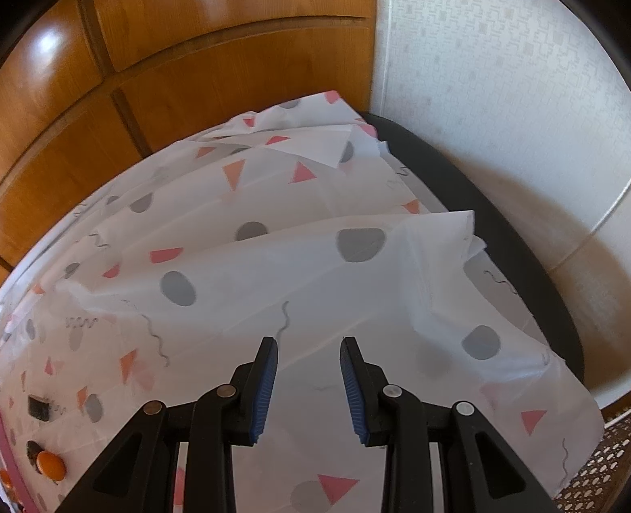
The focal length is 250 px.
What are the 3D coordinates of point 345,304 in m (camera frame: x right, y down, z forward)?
(0.021, 0.034, 0.170)

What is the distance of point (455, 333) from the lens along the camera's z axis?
14.4 cm

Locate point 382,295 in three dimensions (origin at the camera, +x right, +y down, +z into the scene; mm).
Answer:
(46, 26, 166)

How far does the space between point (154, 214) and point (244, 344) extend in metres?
0.17

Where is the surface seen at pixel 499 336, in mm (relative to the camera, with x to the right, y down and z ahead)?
(130, 52, 131)

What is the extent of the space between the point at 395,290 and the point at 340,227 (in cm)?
5.7

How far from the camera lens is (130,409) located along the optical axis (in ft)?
0.44

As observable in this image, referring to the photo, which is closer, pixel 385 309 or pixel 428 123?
pixel 385 309

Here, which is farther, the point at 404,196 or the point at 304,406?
the point at 404,196

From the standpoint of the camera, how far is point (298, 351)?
165 millimetres

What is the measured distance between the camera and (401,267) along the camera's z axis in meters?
0.15

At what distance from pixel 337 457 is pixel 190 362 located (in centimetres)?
13.0

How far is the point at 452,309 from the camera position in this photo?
0.473 ft

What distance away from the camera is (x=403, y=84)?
31.8 cm

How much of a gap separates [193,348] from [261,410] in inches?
4.86

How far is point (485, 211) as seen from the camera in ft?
0.82

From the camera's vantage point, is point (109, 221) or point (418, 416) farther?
point (109, 221)

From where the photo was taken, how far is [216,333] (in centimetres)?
17.2

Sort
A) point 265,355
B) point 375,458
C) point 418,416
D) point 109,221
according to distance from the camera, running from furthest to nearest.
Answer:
point 109,221, point 375,458, point 265,355, point 418,416

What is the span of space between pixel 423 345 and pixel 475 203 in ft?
0.65

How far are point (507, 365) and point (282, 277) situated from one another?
7.03 inches

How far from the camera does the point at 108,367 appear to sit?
154 millimetres

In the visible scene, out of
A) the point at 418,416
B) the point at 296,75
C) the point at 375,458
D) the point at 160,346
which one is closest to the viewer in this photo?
the point at 418,416
